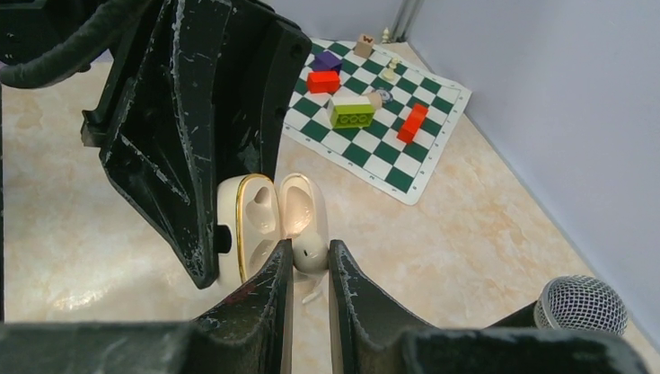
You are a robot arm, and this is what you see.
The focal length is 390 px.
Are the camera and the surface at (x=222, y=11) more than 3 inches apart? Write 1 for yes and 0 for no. 1
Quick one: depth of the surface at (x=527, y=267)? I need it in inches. 21.4 inches.
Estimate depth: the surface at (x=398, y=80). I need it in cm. 73.7 centimeters.
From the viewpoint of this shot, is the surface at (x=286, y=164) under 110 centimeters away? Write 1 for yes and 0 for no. 1
